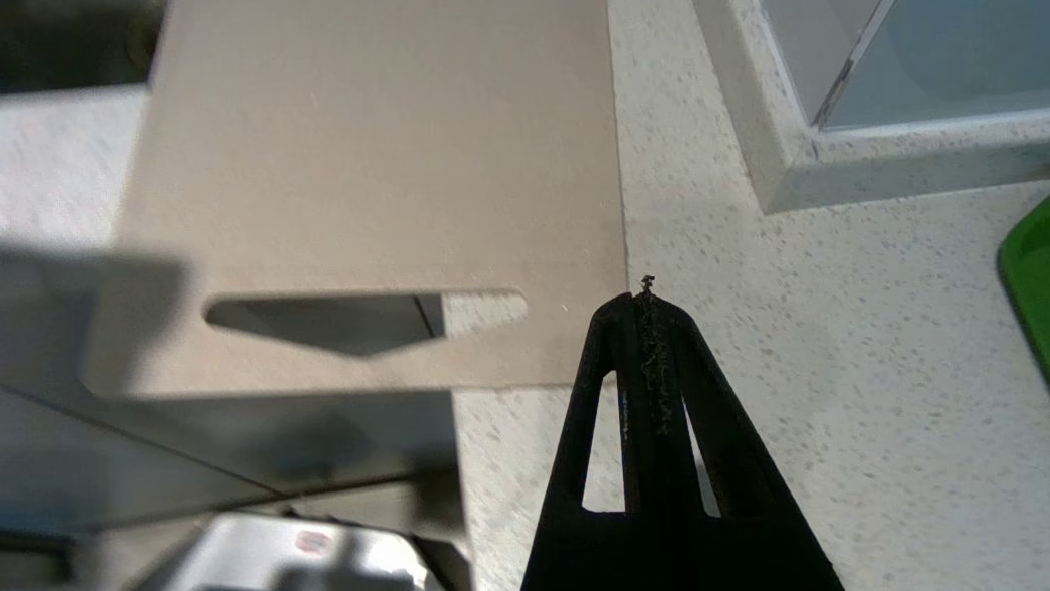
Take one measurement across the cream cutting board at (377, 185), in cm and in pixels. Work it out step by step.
Actual size ~ 24.9 cm
Opposite edges: (127, 185), (619, 185)
Apparent size = 619 - 127 = 492 px
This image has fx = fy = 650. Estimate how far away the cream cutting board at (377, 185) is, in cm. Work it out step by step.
Distance = focal length * actual size / apparent size = 650 * 24.9 / 492 = 32.9 cm
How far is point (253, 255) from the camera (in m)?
0.313
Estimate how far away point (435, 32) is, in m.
0.365
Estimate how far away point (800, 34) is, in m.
0.294
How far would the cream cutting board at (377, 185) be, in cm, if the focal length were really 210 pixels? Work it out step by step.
Distance = focal length * actual size / apparent size = 210 * 24.9 / 492 = 10.6 cm
